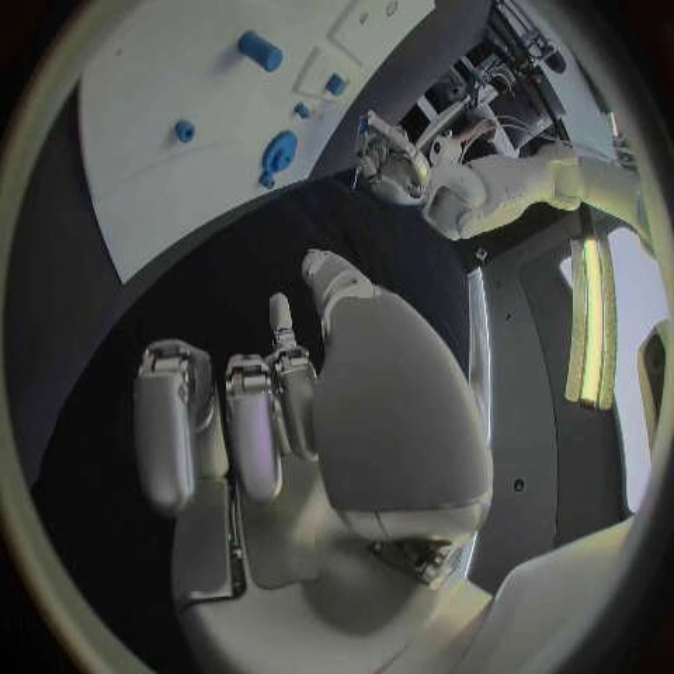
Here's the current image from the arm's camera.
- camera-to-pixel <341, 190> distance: 123.7 cm.
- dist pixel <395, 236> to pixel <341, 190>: 54.5 cm.
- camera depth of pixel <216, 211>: 22.6 cm.
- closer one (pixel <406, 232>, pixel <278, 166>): Pixel <278, 166>.
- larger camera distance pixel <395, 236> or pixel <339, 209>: Pixel <395, 236>.
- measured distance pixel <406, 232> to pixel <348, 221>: 73.9 cm.
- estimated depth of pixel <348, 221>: 118.0 cm.
